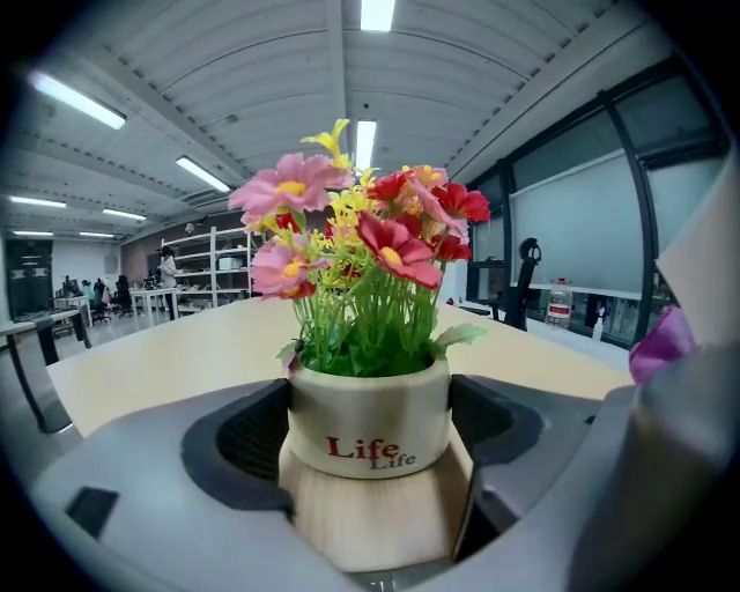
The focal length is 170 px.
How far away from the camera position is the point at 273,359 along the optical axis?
26.3cm

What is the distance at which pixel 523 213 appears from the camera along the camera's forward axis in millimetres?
1799

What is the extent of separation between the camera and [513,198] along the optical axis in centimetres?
190.1

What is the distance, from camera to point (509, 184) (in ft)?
6.362

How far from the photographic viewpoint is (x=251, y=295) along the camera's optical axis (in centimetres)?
332.9

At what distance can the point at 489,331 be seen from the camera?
0.374 meters

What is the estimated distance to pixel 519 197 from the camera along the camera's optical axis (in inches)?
70.66

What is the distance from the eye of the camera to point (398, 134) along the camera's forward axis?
6.793 feet

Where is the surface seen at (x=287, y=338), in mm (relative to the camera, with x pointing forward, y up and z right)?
(362, -95, -184)

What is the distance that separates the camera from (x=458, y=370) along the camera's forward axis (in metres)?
0.228

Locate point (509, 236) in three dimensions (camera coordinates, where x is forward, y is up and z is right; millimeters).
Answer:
(2072, 862, 2013)
